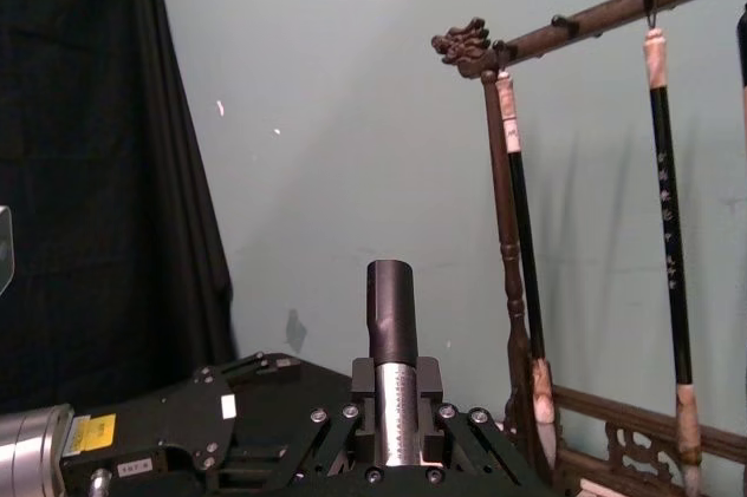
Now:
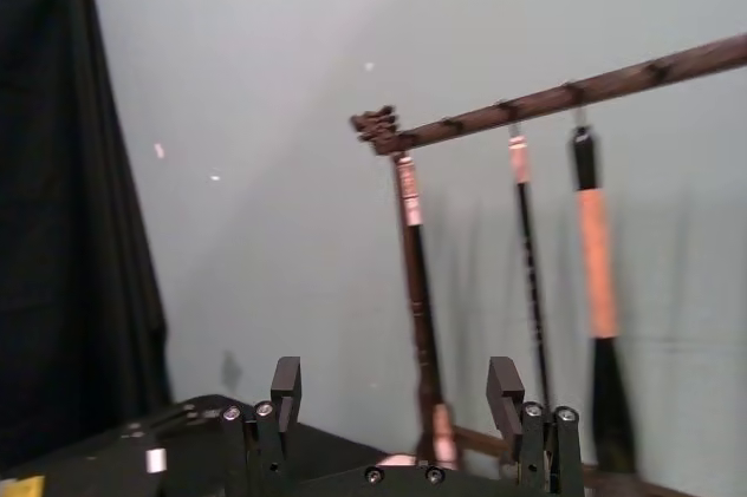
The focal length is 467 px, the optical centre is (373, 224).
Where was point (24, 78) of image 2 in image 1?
[89, 39]
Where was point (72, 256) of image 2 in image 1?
[139, 216]
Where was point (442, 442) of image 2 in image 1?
[541, 401]
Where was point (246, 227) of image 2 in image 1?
[310, 179]
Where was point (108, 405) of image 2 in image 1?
[177, 362]
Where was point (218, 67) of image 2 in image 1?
[278, 11]
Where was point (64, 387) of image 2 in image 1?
[136, 343]
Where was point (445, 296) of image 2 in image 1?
[535, 242]
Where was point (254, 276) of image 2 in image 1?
[319, 231]
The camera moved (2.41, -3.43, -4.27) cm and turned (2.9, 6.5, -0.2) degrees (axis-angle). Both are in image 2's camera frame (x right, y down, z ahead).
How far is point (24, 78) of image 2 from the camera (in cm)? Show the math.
Same point in image 1: (89, 39)
Lens distortion: small
With the camera's turn undone = (89, 39) rotated by (-2.9, -6.5, 0.2) degrees = (18, 51)
Parallax in y = 51 - 78 = -27 px
Pixels from centre = 51 - 224 = -173 px
Depth = (focal length * move down - pixels from centre * move ahead) / parallax = (467 * (-3.43) - (-173) * (-4.27)) / (-27) = (-1601.81 - 738.71) / (-27) = -2340.52 / (-27) = 86.7 cm
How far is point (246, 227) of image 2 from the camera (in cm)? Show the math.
Same point in image 1: (310, 179)
Lens distortion: small
With the camera's turn undone = (310, 179) rotated by (-2.9, -6.5, 0.2) degrees = (255, 202)
Parallax in y = 202 - 227 = -25 px
Pixels from centre = 202 - 224 = -22 px
Depth = (focal length * move down - pixels from centre * move ahead) / parallax = (467 * (-3.43) - (-22) * (-4.27)) / (-25) = (-1601.81 - 93.94) / (-25) = -1695.75 / (-25) = 67.8 cm
